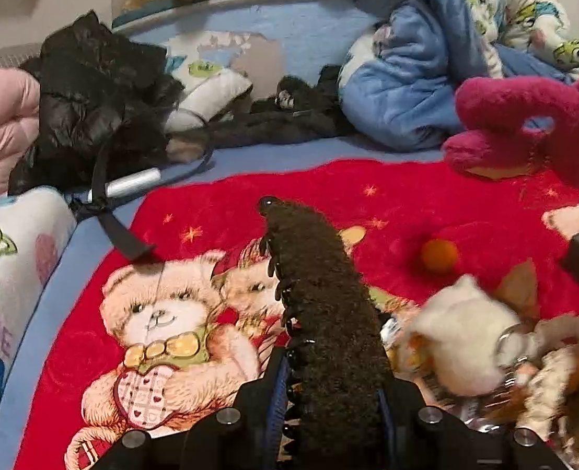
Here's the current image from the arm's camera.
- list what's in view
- bear-print blanket, brown bristly strip, black gripper, plush toys, small orange ball, bunched-up bedding, black puffy fabric
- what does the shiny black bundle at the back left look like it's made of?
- puffy quilted fabric, maybe nylon
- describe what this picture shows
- A black gripper holds up a long dark brown bristly object over a red teddy-bear blanket, with plush toys to the right and bunched-up bedding and clothing behind.
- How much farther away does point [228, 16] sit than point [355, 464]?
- 0.839 m
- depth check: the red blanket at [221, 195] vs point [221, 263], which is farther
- the red blanket at [221, 195]
